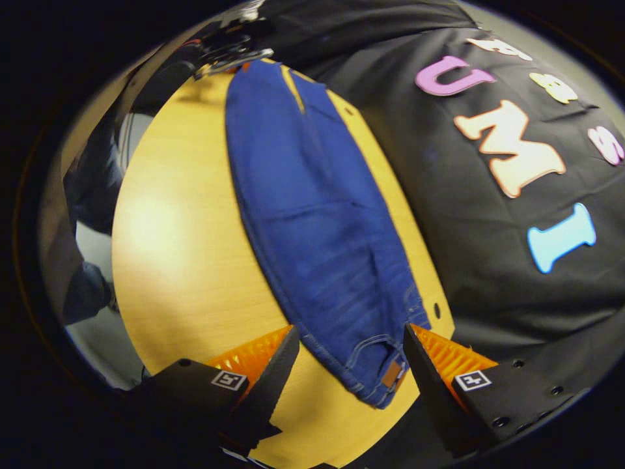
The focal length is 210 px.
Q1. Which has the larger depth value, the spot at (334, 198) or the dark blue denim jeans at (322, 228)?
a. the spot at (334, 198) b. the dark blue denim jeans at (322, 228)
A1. a

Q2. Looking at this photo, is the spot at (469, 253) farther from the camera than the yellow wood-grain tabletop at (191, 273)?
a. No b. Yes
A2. b

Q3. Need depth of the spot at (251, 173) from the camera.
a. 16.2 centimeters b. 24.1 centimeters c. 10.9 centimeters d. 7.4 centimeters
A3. b

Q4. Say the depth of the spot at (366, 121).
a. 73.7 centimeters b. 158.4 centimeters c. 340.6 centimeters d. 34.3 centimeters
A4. a

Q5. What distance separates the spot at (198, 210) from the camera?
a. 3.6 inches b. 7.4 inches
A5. b

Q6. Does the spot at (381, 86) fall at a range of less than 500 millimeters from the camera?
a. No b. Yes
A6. a

